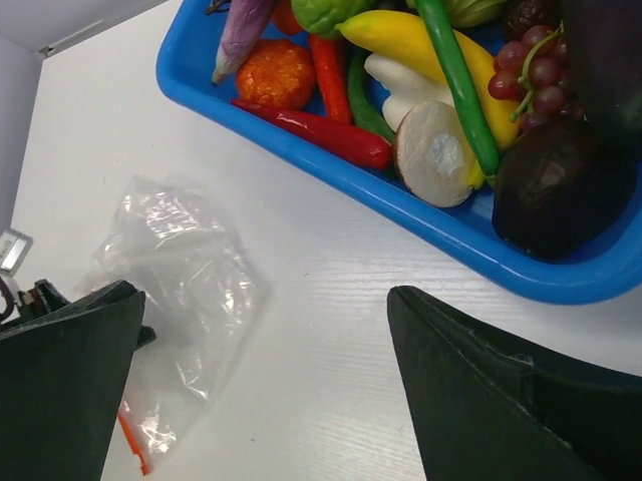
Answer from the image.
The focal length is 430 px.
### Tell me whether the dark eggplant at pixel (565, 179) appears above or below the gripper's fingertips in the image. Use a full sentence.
In the image, the dark eggplant at pixel (565, 179) is above the gripper's fingertips.

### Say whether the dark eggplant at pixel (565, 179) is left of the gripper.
no

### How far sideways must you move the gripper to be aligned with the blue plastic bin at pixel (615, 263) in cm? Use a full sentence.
I need to move sideways to line up with the blue plastic bin, and the move is 15.0 centimetres right.

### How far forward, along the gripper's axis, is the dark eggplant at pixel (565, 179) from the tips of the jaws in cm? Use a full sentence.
Along where the gripper points, the separation between its tips and the dark eggplant at pixel (565, 179) is 10.0 centimetres.

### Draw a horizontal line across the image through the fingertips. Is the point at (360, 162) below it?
No.

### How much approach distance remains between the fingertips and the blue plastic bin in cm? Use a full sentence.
Along the tool axis, the blue plastic bin sits beyond the tool tip by 2.8 centimetres.

